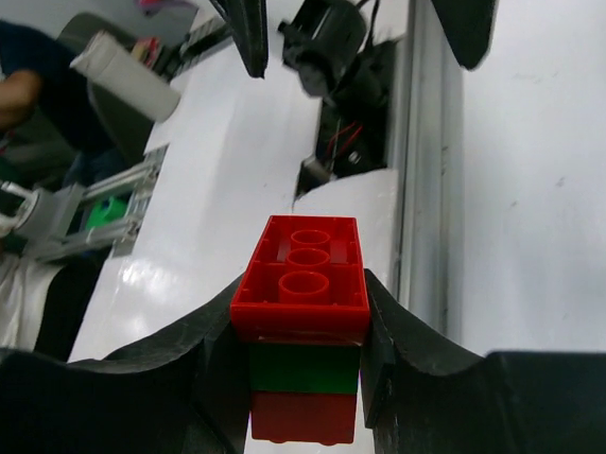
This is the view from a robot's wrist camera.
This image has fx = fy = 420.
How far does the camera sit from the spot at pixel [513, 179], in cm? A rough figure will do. 36 cm
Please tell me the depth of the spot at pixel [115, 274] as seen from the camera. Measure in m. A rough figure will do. 0.75 m
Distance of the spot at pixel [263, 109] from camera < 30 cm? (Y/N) N
